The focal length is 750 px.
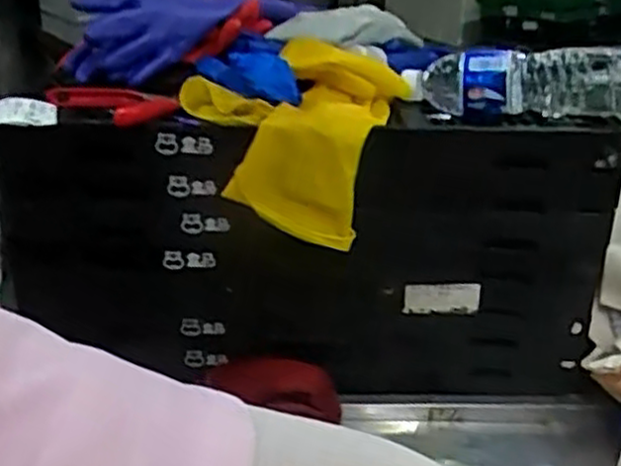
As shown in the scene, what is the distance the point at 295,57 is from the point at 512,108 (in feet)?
0.755

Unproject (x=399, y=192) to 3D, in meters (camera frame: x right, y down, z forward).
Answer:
(0.086, -0.039, 0.730)

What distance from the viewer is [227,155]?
70.0cm

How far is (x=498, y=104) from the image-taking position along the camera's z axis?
30.47 inches

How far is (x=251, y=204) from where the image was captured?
703mm

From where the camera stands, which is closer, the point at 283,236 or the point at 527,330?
the point at 283,236

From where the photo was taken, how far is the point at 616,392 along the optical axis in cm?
79.7

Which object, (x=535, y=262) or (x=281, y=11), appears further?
(x=281, y=11)

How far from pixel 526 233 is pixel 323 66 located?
0.261 meters

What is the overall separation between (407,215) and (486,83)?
0.547ft

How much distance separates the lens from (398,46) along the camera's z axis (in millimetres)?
902

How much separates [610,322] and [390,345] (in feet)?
0.796

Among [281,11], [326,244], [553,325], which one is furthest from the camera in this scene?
[281,11]

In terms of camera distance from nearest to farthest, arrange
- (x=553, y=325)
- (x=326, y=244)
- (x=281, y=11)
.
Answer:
(x=326, y=244)
(x=553, y=325)
(x=281, y=11)

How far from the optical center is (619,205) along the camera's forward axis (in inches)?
30.46

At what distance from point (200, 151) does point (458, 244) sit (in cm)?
26.8

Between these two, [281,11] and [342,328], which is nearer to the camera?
[342,328]

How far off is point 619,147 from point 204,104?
1.313 ft

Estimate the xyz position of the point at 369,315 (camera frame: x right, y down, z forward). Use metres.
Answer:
(0.061, 0.086, 0.787)

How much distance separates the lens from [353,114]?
74.5 centimetres

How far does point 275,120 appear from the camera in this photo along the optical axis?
2.291 ft

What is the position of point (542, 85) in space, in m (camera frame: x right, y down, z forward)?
(0.234, -0.149, 0.769)

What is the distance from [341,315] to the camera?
0.783 m
